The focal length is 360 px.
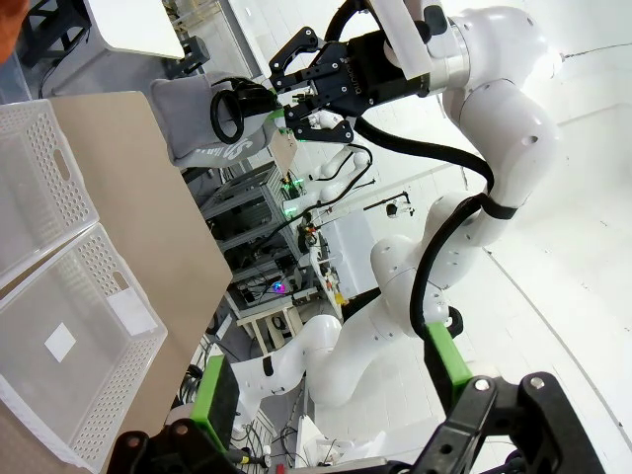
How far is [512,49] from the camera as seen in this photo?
30.4 cm

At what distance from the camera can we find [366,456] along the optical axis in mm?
1079

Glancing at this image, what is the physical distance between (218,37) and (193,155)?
402.9 centimetres

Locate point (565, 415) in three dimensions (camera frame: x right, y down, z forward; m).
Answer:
(0.067, 0.047, 0.072)

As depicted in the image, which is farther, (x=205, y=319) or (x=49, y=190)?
(x=205, y=319)

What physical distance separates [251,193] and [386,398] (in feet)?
6.80

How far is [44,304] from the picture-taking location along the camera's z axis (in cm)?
38.9

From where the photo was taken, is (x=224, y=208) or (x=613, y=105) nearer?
(x=224, y=208)

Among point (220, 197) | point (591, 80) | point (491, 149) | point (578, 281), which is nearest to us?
point (491, 149)

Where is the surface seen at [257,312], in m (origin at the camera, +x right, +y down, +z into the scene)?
(-0.476, 0.548, 2.756)

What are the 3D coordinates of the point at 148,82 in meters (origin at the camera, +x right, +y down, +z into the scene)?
(-1.450, -1.372, 2.628)

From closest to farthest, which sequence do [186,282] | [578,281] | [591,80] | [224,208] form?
[186,282]
[224,208]
[578,281]
[591,80]

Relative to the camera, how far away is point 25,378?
311 mm

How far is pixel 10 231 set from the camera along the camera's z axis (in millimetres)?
358

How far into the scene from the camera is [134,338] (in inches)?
21.32

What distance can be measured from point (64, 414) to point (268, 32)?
3.94m

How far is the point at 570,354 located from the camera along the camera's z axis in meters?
2.28

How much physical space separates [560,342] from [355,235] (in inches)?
77.59

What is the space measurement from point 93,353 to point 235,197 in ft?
6.70

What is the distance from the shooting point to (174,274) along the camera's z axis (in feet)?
2.47

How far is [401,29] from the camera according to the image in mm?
230

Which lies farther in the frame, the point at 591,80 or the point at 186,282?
the point at 591,80

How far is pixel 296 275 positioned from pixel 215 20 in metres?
2.98
